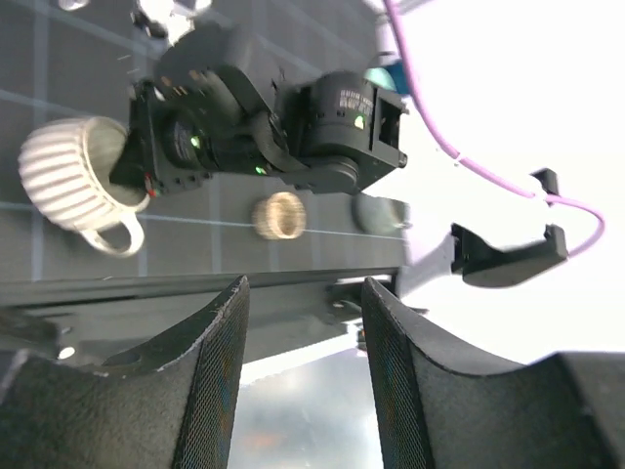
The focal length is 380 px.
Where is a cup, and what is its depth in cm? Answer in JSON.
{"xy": [68, 158], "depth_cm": 31.4}
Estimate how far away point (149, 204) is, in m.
0.465
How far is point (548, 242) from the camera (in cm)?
34.8
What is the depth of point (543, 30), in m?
0.831
